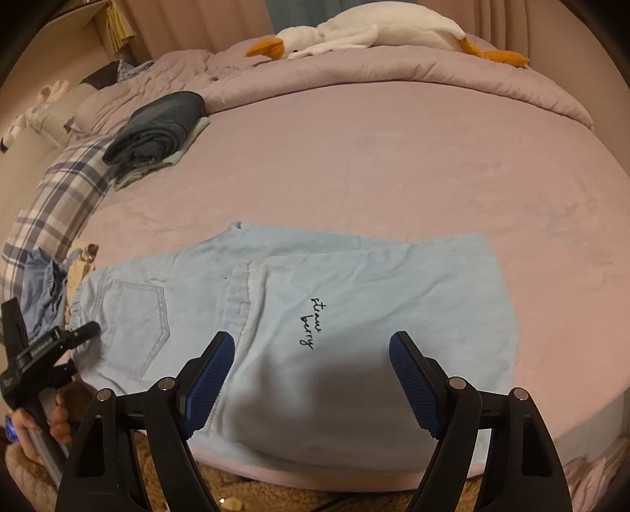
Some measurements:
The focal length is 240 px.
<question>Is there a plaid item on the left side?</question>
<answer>Yes, there is.</answer>
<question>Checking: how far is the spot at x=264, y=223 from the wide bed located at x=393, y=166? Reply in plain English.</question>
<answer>Measured point to point, the spot at x=264, y=223 and the wide bed located at x=393, y=166 are 167mm apart.</answer>
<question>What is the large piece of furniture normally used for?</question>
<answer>Sleeping and resting</answer>
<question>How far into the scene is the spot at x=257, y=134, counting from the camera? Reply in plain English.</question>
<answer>The image puts the spot at x=257, y=134 at a depth of 380mm.</answer>
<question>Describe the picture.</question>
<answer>A pair of light blue jeans lies partly folded on a pink bed, with a dark folded garment, a plaid item and a white plush bird further back, and black gripper parts in the foreground.</answer>
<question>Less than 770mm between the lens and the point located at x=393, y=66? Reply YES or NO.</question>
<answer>YES</answer>
